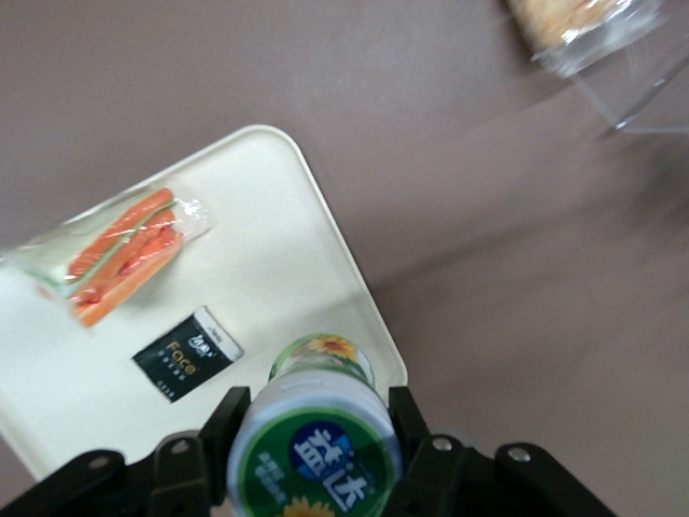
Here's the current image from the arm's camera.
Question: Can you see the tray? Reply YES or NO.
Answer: YES.

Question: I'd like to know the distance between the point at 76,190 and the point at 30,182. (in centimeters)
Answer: 4

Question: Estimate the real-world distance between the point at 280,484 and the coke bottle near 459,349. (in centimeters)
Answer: Not in view.

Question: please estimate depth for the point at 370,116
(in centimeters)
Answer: 32

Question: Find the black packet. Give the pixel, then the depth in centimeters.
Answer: 186,353, 34cm

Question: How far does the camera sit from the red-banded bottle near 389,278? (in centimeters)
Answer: No red-banded bottle visible.

